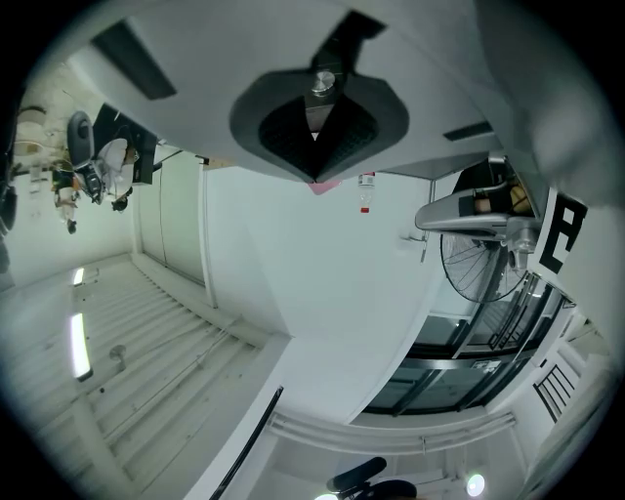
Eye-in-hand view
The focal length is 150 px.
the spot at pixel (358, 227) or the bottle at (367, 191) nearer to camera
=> the bottle at (367, 191)
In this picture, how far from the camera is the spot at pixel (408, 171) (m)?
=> 0.564 metres
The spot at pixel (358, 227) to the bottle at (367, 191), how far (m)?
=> 0.505 metres
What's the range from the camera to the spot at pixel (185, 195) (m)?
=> 1.731 metres
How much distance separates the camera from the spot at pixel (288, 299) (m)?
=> 1.321 metres
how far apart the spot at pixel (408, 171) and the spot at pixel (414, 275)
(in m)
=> 0.733 metres
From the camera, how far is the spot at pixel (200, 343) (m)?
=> 1.373 metres
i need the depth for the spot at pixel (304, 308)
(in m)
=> 1.290 metres
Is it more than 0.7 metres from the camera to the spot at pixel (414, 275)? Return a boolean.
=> true
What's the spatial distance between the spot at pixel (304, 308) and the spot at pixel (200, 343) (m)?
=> 1.424 metres
